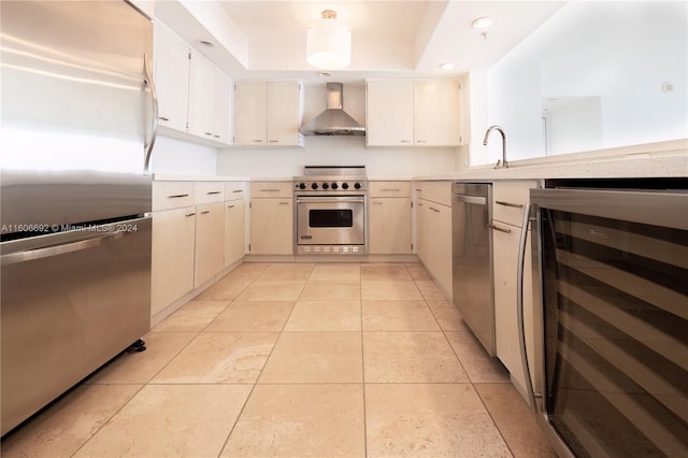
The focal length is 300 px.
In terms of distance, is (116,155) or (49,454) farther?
(116,155)

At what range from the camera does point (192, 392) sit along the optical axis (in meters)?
1.26

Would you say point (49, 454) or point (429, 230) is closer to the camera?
point (49, 454)

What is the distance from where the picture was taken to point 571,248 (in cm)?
78

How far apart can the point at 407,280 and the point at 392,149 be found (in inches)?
76.2

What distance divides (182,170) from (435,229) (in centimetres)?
267

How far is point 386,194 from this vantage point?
365 centimetres

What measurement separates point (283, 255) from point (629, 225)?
3379mm

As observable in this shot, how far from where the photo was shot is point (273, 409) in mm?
1161

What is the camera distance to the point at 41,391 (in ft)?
3.44

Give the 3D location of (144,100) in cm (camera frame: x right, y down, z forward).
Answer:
(-100, -64, 152)

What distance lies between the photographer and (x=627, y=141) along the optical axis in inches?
124

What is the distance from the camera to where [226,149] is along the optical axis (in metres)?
4.11

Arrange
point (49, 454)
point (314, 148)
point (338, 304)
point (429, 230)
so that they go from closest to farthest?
point (49, 454)
point (338, 304)
point (429, 230)
point (314, 148)

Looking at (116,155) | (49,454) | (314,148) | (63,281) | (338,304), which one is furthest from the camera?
(314,148)

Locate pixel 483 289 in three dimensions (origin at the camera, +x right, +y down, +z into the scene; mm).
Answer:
(689, 301, 1504)

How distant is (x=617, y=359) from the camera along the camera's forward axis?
0.66 m

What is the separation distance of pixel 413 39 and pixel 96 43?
3.17 m

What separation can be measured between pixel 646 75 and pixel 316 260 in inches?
152

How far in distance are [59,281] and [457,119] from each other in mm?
3868

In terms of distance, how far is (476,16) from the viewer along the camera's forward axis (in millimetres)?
2338

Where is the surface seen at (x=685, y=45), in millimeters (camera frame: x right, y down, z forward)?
(3269, -1756, 2910)

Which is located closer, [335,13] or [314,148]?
[335,13]
